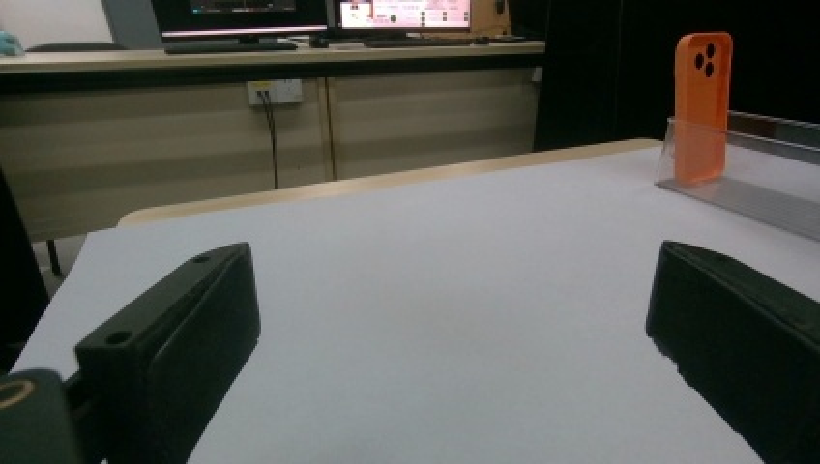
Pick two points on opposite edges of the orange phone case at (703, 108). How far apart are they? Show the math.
Physical span ≈ 14.7 cm
Edge pixels: (703, 33), (703, 178)
Span in pixels = 178 - 33 = 145 px
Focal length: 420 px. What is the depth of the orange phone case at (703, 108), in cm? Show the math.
Depth = focal length * physical span / span in pixels = 420 * 14.7 / 145 = 42.6 cm
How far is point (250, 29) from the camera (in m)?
1.585
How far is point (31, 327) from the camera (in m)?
1.046
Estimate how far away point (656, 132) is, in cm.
122.7
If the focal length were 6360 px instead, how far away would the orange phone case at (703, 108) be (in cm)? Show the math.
Depth = focal length * physical span / span in pixels = 6360 * 14.7 / 145 = 644.8 cm
